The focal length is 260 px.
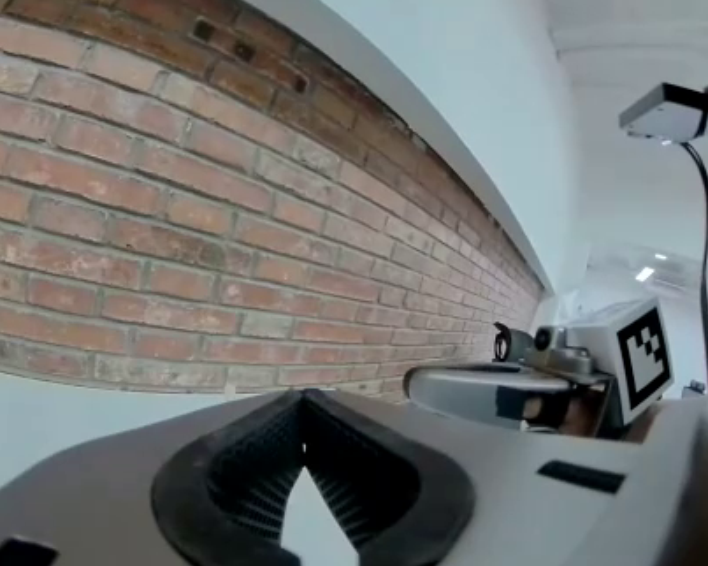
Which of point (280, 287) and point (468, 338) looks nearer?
point (280, 287)

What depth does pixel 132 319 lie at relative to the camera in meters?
0.33

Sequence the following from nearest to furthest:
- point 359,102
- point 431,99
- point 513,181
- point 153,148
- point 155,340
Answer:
point 153,148, point 155,340, point 431,99, point 359,102, point 513,181

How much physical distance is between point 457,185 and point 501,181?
0.14m

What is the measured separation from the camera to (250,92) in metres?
0.35

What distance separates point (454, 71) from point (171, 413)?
2.879 ft

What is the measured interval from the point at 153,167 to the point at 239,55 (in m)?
0.24

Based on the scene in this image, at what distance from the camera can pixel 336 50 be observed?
0.36 metres

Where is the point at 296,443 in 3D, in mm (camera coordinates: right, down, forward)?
(-21, 65, 96)

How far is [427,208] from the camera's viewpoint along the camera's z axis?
75.5 centimetres

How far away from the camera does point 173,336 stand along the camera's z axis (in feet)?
1.25

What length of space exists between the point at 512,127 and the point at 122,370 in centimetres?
120.6

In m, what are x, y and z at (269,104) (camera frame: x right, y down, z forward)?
(-0.135, -0.308, 0.382)

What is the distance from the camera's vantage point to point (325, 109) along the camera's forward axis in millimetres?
455

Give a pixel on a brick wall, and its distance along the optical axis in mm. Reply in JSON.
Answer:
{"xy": [130, 231], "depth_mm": 297}

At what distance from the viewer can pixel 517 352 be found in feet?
3.28

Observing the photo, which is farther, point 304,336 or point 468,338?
point 468,338

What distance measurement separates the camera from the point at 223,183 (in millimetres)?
374
